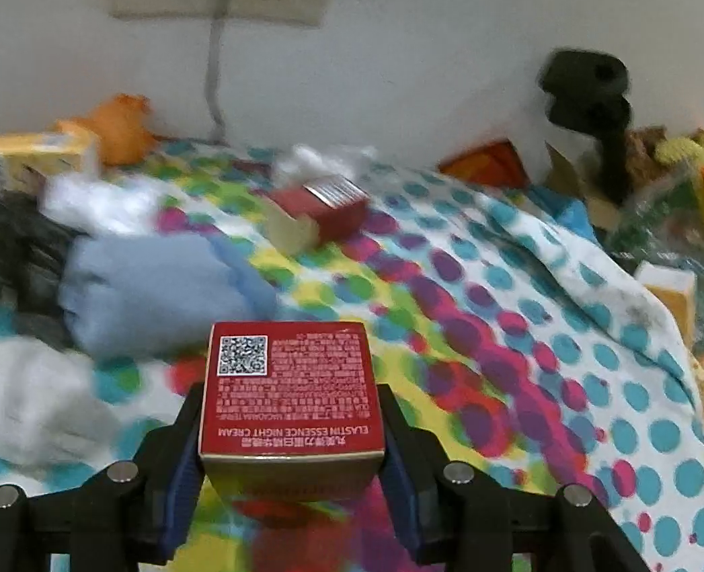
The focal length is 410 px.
[INFO] sensor-to-point at (414, 396) distance: 188 mm
[INFO] sensor-to-point at (341, 17) distance: 275 mm
[INFO] sensor-to-point at (453, 271) distance: 267 mm
[INFO] sensor-to-point at (527, 293) distance: 269 mm
[INFO] sensor-to-point at (263, 284) distance: 198 mm
[INFO] sensor-to-point at (233, 361) distance: 106 mm
[INFO] distance camera to the point at (598, 220): 345 mm
